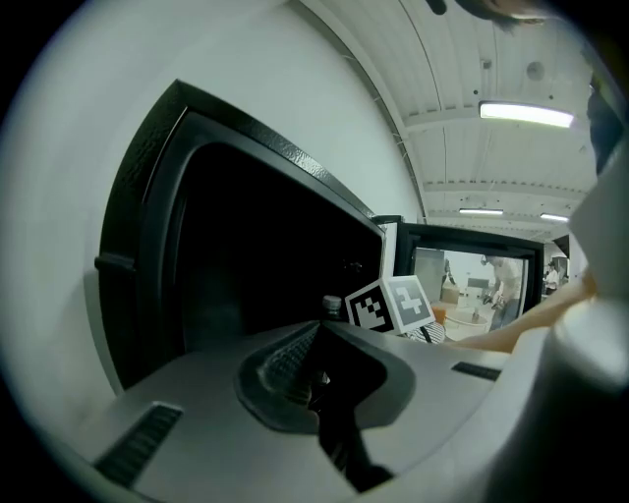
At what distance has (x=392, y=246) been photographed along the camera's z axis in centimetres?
29.4

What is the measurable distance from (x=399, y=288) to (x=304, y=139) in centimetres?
66.4

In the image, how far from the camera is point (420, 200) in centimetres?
343.5

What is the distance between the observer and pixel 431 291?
0.857 feet

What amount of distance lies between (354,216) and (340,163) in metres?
0.72

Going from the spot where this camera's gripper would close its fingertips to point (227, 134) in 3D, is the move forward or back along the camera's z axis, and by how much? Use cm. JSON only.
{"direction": "back", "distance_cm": 3.8}

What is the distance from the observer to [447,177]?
2.37 m

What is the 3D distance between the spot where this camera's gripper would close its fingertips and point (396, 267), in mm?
222

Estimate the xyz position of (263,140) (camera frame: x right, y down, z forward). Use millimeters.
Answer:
(-40, -81, 92)

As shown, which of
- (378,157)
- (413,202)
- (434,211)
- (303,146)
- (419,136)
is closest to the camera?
(303,146)

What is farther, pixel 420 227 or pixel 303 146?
pixel 303 146

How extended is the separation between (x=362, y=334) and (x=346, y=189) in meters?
0.16

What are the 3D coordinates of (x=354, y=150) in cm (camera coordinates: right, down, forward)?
(24.2, -66.0, 87.1)

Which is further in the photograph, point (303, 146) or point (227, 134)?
point (303, 146)

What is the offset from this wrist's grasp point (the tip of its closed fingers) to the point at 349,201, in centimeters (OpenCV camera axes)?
(3.3, -11.5, 7.5)

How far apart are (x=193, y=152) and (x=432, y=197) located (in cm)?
457.3

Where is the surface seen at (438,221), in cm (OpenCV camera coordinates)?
(400.5, -92.7, 409.2)

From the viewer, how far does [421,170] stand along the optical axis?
2.44 m

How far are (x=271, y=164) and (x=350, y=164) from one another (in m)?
0.91

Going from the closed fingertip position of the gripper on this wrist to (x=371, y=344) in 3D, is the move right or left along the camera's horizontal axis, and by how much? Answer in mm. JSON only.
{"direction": "right", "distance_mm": 19}

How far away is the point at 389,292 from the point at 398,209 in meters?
1.94

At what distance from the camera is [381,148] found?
1276mm

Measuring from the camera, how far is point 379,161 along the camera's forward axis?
122.5cm

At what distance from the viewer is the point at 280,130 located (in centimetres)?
46.5

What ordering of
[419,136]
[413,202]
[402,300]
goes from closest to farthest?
1. [402,300]
2. [419,136]
3. [413,202]

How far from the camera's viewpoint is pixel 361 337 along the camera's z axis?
77 millimetres

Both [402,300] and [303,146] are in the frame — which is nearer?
[402,300]
